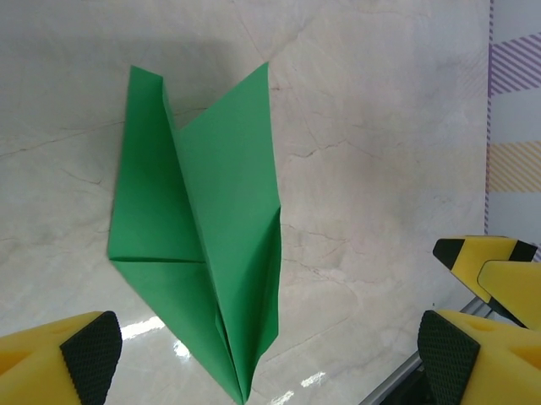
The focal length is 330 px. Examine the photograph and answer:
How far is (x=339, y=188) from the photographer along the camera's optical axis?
27.5 centimetres

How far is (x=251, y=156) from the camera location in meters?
0.198

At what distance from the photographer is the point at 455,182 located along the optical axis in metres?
0.455

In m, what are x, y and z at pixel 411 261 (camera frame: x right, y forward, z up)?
(0.165, 0.374, -0.066)

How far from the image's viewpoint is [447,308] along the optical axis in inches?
18.06

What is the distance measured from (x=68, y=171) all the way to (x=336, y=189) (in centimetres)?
19.2

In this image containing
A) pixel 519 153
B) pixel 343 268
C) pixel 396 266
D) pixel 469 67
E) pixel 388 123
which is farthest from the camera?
pixel 519 153

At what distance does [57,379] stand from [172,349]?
0.394ft

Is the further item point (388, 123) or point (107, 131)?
point (388, 123)

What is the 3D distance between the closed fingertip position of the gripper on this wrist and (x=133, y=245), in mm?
96

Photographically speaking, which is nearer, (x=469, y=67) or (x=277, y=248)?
(x=277, y=248)

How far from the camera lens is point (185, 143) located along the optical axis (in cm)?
16.5

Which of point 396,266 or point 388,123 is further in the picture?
point 396,266

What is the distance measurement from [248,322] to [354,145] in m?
0.174

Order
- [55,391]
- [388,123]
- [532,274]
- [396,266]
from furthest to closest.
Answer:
[396,266]
[388,123]
[532,274]
[55,391]

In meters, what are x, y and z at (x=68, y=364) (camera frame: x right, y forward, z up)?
(-0.043, 0.071, -0.035)

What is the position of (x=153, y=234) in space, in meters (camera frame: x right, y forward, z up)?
(-0.057, 0.169, -0.016)

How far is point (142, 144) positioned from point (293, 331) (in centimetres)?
17.0

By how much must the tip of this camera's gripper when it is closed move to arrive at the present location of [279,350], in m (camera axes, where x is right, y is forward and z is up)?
(0.009, 0.143, -0.070)

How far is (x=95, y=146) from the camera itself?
149 mm

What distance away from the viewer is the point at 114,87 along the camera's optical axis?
0.502 ft

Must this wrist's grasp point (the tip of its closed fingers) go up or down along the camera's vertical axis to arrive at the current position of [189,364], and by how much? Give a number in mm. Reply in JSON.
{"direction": "down", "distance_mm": 57}

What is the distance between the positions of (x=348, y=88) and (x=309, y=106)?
0.054 m

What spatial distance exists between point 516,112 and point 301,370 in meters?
0.597

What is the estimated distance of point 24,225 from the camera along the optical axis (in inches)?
5.21

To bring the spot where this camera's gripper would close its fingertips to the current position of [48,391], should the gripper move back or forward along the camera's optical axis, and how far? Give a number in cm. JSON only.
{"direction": "back", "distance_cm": 2.8}

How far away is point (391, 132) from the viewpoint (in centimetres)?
32.9
